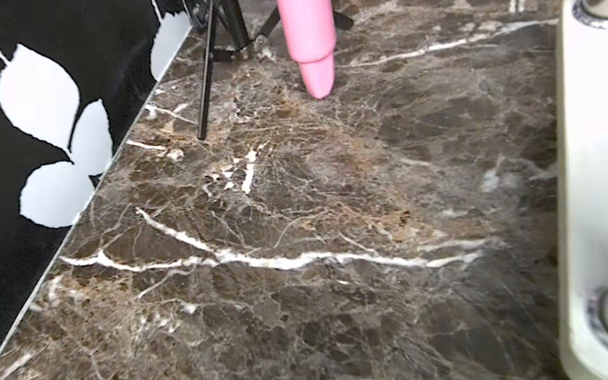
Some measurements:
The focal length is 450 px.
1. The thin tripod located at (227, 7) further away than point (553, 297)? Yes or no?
yes
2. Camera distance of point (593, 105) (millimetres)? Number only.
238
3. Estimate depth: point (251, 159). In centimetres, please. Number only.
34.8
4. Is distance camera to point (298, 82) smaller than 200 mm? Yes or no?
no
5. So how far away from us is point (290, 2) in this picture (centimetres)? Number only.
29.4
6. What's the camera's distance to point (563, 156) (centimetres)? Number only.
22.5
